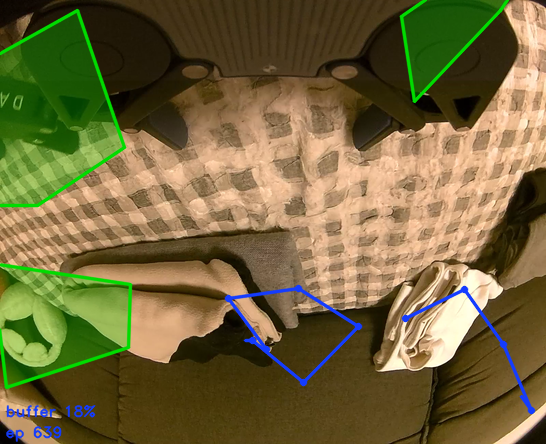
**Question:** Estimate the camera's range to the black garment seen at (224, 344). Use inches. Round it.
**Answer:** 7

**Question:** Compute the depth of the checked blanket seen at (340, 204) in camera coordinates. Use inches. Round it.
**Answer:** 8

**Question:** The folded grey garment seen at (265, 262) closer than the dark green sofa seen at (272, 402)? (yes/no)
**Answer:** Yes

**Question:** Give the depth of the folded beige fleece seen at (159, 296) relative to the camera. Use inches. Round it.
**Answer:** 7

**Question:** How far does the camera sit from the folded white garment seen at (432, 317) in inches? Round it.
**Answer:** 10

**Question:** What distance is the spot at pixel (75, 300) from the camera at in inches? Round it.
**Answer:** 7

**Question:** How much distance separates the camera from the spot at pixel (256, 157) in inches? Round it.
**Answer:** 6

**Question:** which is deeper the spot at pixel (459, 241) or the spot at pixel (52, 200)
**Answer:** spot at pixel (459, 241)

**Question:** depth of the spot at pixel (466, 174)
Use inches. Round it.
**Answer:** 6

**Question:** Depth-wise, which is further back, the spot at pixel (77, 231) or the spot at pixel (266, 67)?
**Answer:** spot at pixel (77, 231)

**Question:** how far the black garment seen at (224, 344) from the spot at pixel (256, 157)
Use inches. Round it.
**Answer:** 5

